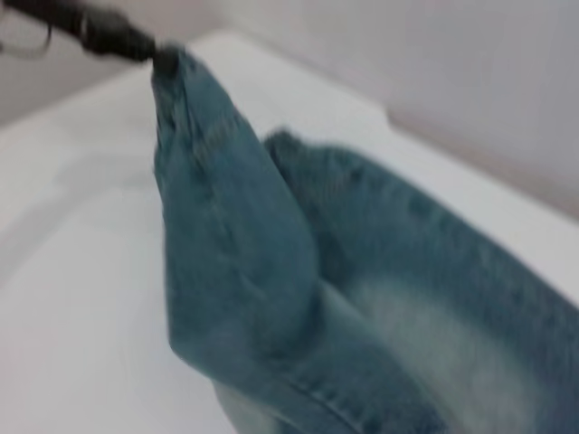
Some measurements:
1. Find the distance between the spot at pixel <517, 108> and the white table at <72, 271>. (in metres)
Around 0.435 metres.
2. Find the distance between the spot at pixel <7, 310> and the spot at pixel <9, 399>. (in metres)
Around 0.102 metres.
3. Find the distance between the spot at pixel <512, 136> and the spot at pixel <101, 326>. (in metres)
Around 0.400 metres.
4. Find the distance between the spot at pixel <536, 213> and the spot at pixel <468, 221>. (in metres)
Around 0.068 metres.
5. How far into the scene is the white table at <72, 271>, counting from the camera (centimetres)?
Around 52.4 centimetres.
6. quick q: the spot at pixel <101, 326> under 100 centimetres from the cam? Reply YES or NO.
YES.
